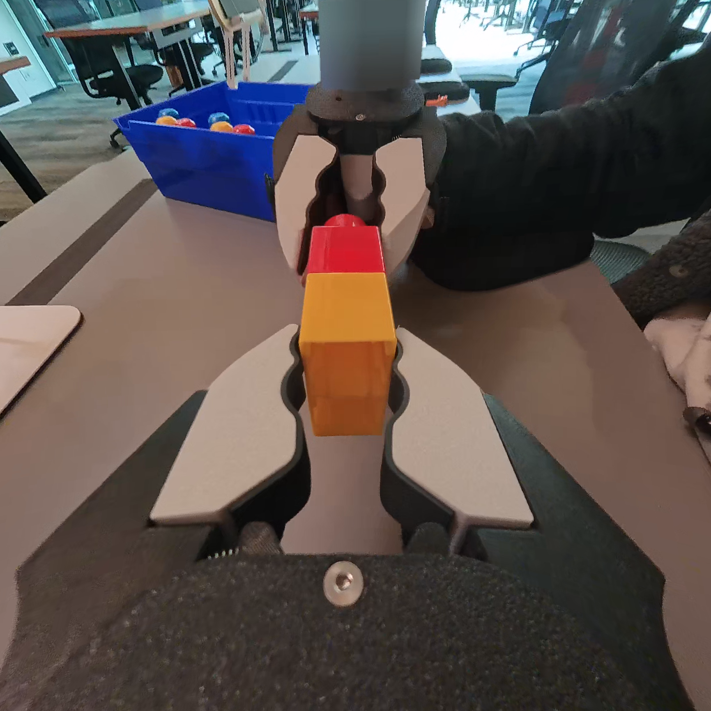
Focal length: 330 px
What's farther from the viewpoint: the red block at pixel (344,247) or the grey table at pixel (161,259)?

the grey table

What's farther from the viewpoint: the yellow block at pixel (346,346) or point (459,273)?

point (459,273)

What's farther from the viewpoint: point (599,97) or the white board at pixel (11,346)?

point (599,97)

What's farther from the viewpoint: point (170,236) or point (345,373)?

point (170,236)

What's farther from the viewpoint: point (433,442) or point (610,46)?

point (610,46)

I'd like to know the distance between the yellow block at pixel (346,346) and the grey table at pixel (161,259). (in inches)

14.8 inches

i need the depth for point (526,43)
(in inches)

146.4 inches

